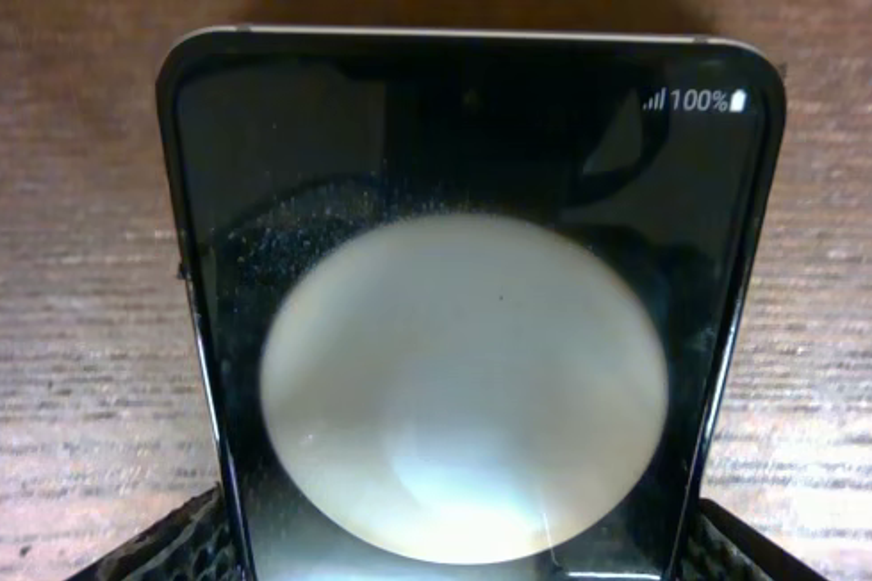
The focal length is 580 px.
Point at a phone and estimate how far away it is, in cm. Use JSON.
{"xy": [471, 196], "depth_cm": 6.9}
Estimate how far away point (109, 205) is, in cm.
8.0
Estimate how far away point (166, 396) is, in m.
0.092
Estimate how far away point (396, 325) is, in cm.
7.5
